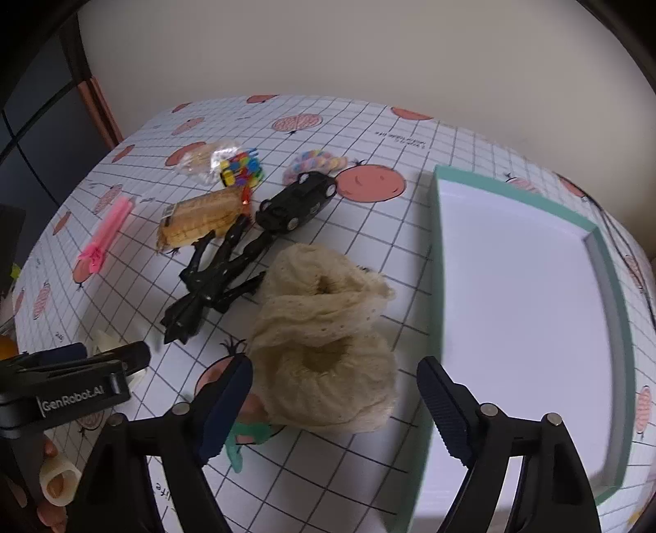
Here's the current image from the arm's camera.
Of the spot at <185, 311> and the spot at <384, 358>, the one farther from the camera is the spot at <185, 311>.
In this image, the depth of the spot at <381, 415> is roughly 114 millimeters.
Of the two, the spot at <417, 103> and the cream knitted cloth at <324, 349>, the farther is the spot at <417, 103>.
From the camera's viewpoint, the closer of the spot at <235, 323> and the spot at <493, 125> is the spot at <235, 323>.
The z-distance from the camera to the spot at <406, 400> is 140 millimeters.
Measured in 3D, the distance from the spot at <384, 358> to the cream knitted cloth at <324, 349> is 31 millimeters.
